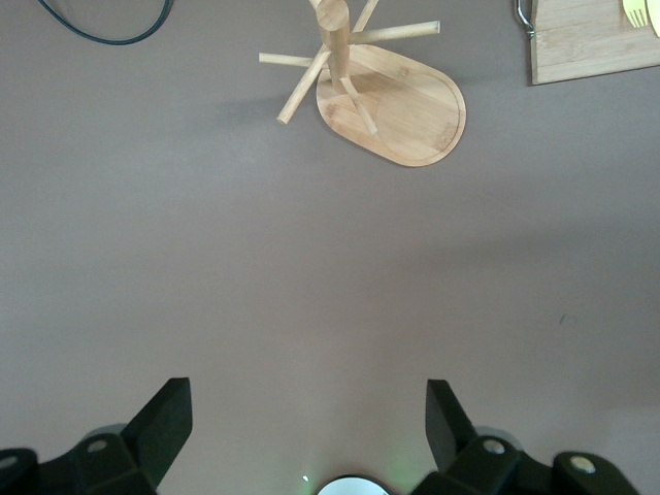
farther from viewpoint the surface at <563, 39> vs the surface at <246, 396>	the surface at <246, 396>
the surface at <271, 113> depth	23 inches
lens-to-surface at <421, 99> distance	22 inches
the surface at <74, 227> camera distance	25 inches
range to the surface at <199, 165>	24 inches
Euclidean distance the surface at <563, 39> to the surface at <100, 145>	27 inches
measured distance the surface at <421, 99> to the surface at <271, 113>	9 inches
